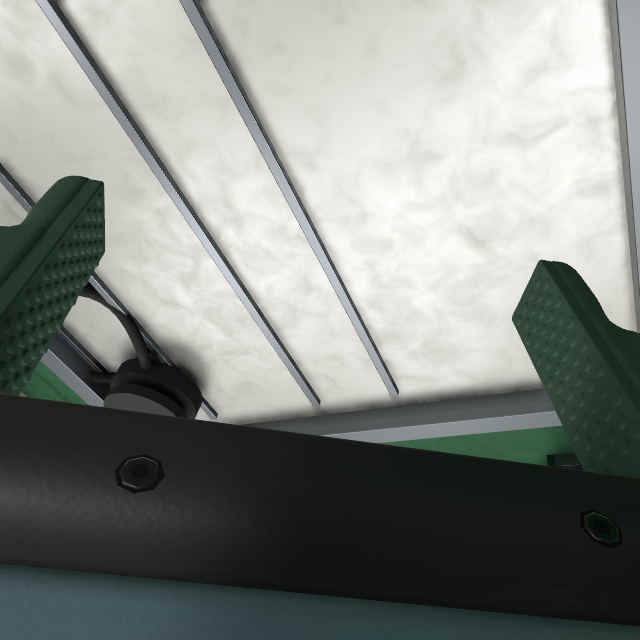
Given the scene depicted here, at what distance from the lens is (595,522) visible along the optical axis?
6.5cm

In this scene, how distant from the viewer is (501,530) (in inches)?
2.43

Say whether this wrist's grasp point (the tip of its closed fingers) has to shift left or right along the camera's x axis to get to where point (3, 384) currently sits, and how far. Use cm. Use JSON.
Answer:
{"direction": "left", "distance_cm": 5.4}

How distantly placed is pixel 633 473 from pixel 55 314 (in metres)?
0.115

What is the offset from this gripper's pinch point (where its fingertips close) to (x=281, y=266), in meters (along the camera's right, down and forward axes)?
(-0.061, -0.066, 0.750)

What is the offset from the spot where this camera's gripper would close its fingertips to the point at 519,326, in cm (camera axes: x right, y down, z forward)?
(5.3, 1.9, 0.6)

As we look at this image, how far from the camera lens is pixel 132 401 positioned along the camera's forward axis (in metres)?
1.088

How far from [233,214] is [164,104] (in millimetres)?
176

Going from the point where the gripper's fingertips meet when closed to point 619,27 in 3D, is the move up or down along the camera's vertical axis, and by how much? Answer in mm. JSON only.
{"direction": "up", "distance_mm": 259}

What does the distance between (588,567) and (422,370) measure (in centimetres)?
97.9

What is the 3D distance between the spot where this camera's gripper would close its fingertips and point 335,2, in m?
0.566

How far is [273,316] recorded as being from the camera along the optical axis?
3.236 ft

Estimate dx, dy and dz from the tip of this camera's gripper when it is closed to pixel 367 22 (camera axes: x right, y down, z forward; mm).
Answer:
(50, -304, 476)

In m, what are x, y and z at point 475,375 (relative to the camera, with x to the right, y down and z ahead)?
(0.271, 0.097, 1.012)

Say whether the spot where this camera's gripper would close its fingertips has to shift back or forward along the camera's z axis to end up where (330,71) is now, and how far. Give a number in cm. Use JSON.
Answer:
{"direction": "forward", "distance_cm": 52.0}

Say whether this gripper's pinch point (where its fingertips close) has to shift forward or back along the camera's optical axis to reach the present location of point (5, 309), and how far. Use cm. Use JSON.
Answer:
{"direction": "back", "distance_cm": 5.7}

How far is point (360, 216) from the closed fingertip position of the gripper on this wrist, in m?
0.673

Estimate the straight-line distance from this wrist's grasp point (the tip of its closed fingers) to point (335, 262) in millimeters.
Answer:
730

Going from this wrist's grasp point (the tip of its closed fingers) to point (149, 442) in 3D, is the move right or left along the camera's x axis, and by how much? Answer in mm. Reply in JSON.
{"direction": "left", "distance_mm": 19}

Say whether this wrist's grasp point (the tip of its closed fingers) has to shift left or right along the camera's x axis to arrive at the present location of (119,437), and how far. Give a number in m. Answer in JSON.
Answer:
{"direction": "left", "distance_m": 0.022}
